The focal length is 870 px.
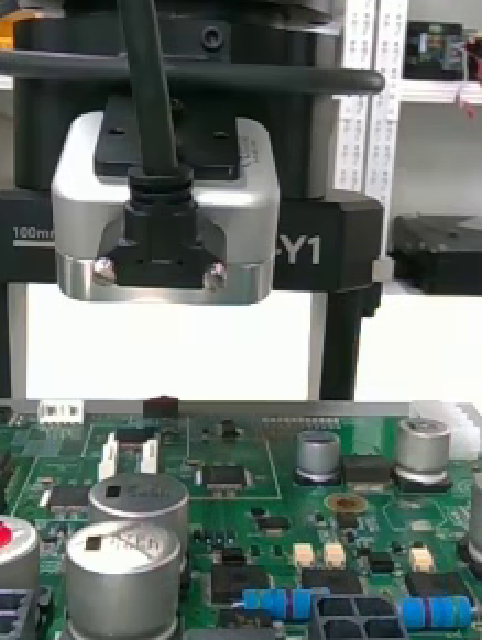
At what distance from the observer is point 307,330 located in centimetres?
77.0

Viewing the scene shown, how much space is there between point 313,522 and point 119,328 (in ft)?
1.881

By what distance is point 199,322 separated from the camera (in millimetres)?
780

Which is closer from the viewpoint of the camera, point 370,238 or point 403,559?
point 403,559

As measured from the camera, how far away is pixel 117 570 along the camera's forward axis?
144 millimetres

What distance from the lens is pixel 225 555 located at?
0.598 ft

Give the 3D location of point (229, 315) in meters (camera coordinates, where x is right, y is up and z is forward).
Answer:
(-0.010, 0.004, 0.805)

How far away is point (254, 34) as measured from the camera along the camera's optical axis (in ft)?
0.734

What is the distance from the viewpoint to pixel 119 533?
15.5cm

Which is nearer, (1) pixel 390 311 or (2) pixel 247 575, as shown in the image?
(2) pixel 247 575

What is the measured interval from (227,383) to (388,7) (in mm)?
2114

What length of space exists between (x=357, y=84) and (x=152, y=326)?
564 millimetres

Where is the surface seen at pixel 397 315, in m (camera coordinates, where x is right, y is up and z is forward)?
(0.150, 0.004, 0.831)

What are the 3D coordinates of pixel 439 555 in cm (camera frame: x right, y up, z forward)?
(4.2, -5.1, 18.3)

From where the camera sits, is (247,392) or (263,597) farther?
(247,392)

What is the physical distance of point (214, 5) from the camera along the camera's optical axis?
0.727 feet

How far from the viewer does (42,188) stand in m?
0.229

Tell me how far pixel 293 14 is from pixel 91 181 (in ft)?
0.325

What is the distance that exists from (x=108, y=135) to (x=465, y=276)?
271.1 centimetres

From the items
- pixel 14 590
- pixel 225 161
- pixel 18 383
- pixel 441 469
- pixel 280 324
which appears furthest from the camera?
pixel 280 324

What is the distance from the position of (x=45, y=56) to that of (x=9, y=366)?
9.5cm

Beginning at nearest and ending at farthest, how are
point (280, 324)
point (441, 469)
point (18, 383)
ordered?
point (441, 469) < point (18, 383) < point (280, 324)

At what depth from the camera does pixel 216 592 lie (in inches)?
6.52
